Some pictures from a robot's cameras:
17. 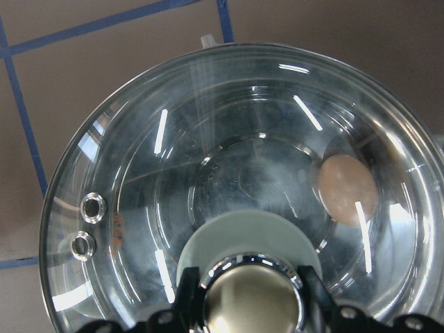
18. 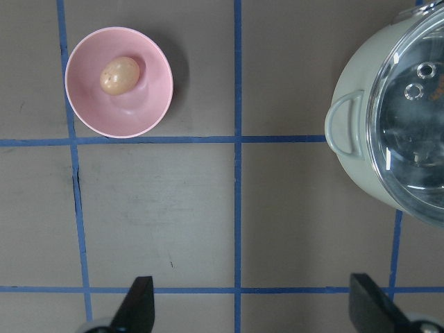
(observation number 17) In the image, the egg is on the right.
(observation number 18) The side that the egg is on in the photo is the left.
